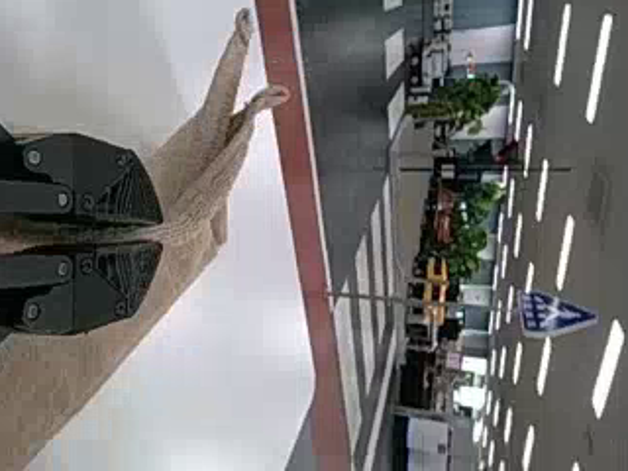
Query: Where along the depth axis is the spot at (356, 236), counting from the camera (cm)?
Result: 477.5
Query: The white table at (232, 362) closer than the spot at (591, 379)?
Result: yes
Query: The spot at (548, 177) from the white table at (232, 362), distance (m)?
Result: 8.635
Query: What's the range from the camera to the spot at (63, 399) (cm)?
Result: 30.2
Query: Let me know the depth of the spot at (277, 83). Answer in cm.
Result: 264.3
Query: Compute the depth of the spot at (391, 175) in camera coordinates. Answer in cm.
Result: 686.1
